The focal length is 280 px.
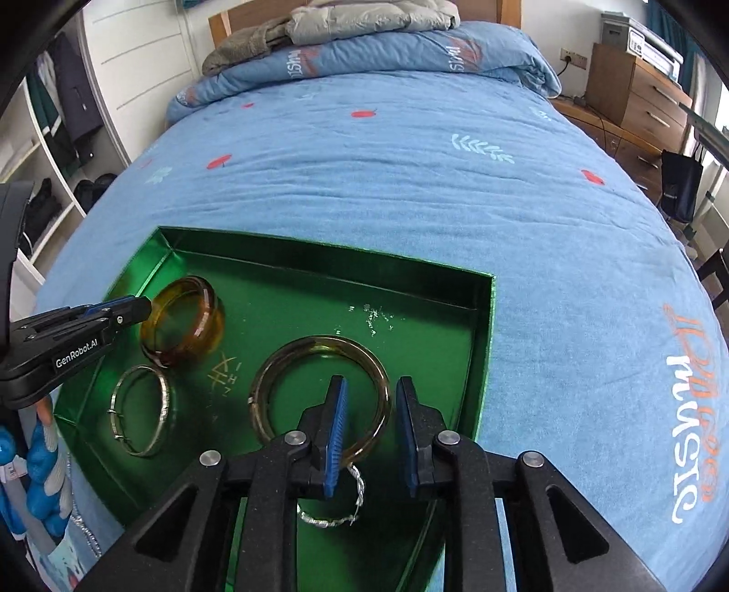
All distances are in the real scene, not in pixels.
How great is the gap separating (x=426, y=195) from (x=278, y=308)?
0.572 feet

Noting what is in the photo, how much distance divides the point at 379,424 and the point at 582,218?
289 millimetres

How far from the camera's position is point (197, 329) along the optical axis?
16.4cm

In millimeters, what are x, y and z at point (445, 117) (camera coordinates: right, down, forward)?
(127, -331, 385)

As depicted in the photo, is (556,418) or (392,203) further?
(392,203)

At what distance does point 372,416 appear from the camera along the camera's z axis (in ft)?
0.461

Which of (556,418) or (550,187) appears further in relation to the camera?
(550,187)

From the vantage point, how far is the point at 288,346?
0.154m

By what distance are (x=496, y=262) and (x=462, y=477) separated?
173 millimetres

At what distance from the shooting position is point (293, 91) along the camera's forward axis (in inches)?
23.59

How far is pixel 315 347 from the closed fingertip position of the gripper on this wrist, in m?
0.046

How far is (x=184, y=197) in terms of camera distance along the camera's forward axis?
0.301 metres

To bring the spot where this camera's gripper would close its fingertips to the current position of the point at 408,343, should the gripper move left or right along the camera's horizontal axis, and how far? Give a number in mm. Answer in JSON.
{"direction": "right", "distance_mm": 21}

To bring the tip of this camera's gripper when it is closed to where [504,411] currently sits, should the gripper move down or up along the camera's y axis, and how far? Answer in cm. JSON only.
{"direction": "down", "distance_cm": 2.0}

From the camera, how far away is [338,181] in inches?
10.82

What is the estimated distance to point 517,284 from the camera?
185mm

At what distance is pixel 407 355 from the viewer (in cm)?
16.0

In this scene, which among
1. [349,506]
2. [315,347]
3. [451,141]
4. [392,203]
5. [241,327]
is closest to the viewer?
[349,506]

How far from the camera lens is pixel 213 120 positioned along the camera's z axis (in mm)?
557

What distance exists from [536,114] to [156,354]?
30.53 inches

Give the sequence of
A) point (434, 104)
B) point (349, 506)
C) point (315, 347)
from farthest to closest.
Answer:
1. point (434, 104)
2. point (315, 347)
3. point (349, 506)

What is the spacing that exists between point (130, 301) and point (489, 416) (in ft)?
0.802

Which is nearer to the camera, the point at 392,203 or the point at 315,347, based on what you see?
the point at 315,347

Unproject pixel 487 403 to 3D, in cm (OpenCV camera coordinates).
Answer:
(6.5, 5.2, 14.2)

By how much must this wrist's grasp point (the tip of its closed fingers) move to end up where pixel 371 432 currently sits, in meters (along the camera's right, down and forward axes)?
(-0.001, 0.021, -0.004)

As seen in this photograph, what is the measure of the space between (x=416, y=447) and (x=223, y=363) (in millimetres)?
141

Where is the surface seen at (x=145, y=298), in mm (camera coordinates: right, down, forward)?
(-173, -9, 164)
